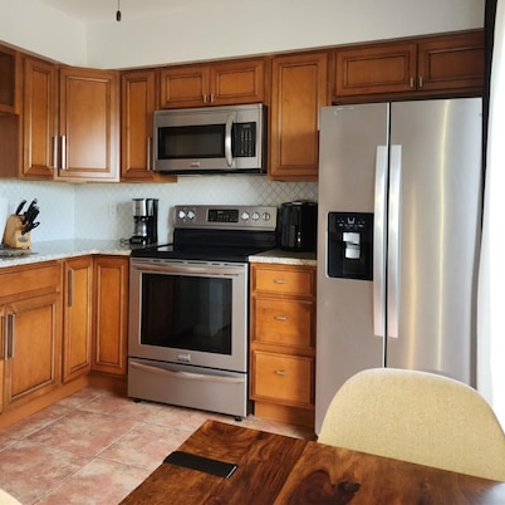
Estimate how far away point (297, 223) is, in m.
3.186
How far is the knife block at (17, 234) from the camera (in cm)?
327.0
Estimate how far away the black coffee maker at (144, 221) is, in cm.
370.7
